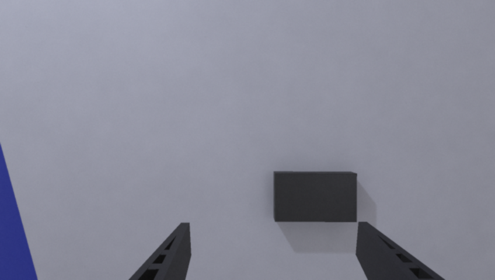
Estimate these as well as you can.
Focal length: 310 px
> What's the approach distance from the fingertips to the box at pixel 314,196?
about 17.6 cm
> Distance the end effector must still advance to draw even with the spot at pixel 253,17?
about 23.9 cm
> how much do we shift the wrist sideways to center the fingers on the box
5.6 cm right
> my fingertips and the spot at pixel 345,247, less than 18 cm apart?
nope
